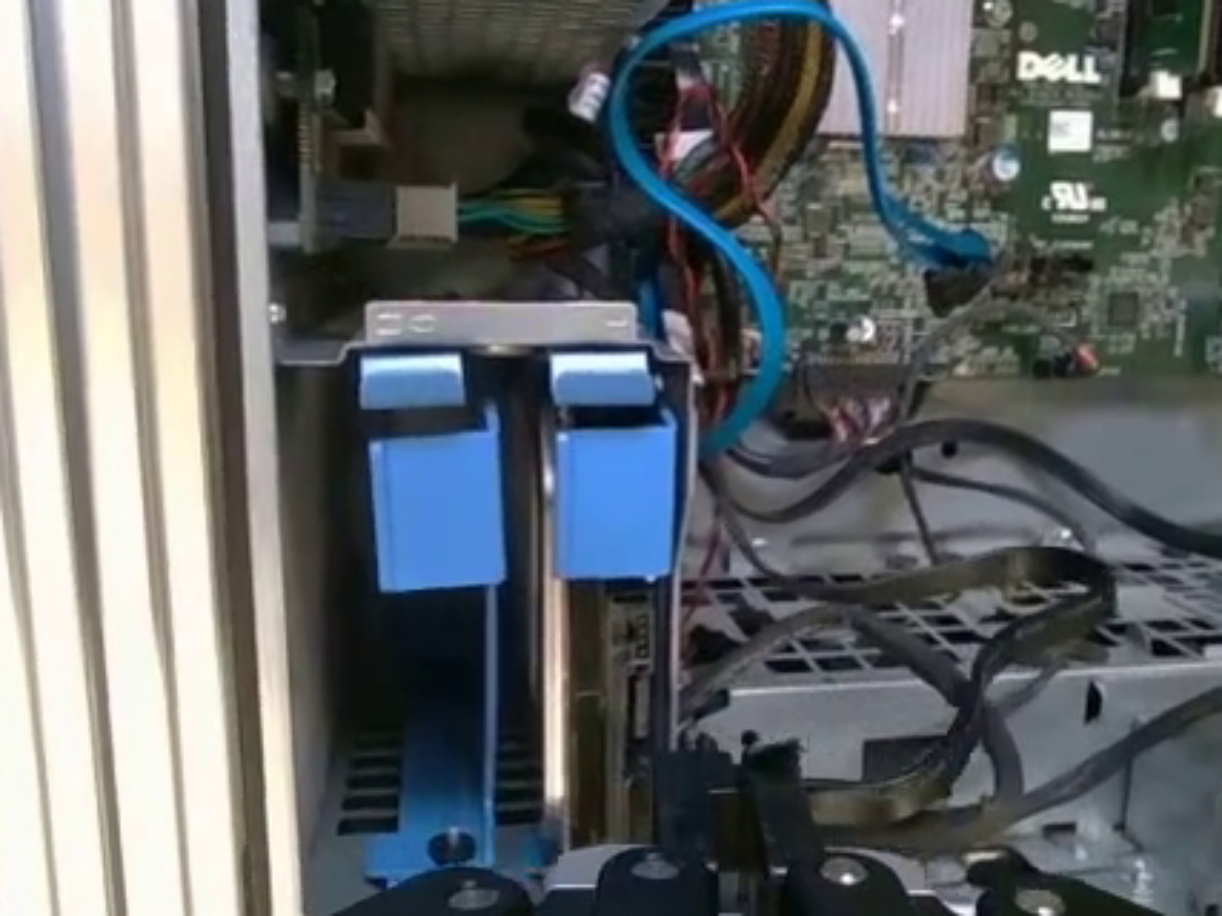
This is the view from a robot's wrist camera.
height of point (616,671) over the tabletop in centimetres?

Relative to the tabletop, the height of point (616,671) is 14.6 cm.

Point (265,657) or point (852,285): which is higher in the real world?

Of point (265,657) and point (852,285), point (265,657) is higher.

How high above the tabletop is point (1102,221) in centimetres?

Measured up from the tabletop, point (1102,221) is at 1.6 cm.

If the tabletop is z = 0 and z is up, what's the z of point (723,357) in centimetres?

Relative to the tabletop, the height of point (723,357) is 8.1 cm.

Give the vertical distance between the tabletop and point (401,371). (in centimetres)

Relative to the tabletop, the height of point (401,371) is 15.7 cm.

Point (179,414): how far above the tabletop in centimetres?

Point (179,414) is 0.0 cm above the tabletop.

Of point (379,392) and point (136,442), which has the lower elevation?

The one that's lower is point (136,442).

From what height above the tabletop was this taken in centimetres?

The lens's height over the tabletop is 33.8 cm.

